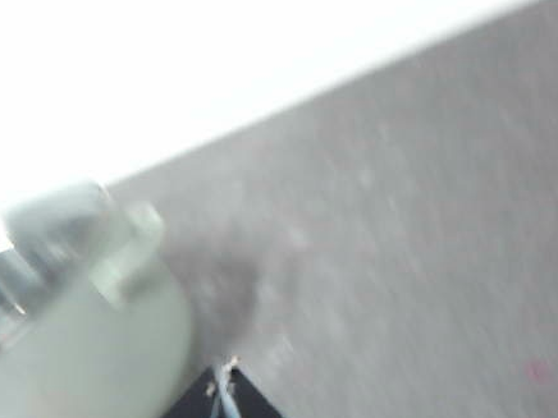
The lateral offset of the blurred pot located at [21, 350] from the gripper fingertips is 10.9 cm left.
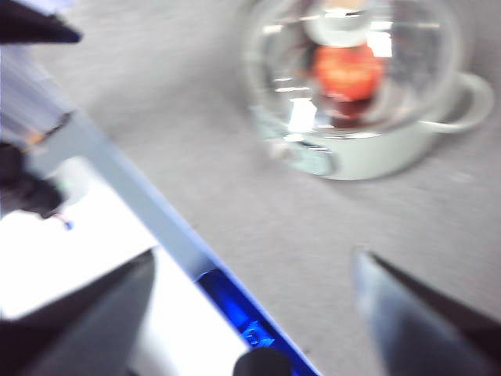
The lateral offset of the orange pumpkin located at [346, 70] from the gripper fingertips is 10.5 cm right.
